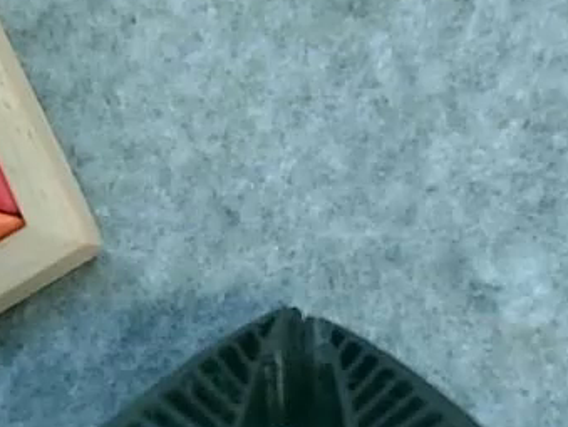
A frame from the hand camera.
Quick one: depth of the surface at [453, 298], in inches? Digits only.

5.3

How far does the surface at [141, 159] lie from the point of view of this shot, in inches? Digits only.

6.1

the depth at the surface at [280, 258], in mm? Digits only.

144

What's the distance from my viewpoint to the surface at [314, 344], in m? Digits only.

0.120

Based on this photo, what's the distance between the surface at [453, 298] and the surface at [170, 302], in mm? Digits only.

54

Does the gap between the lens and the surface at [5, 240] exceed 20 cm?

No

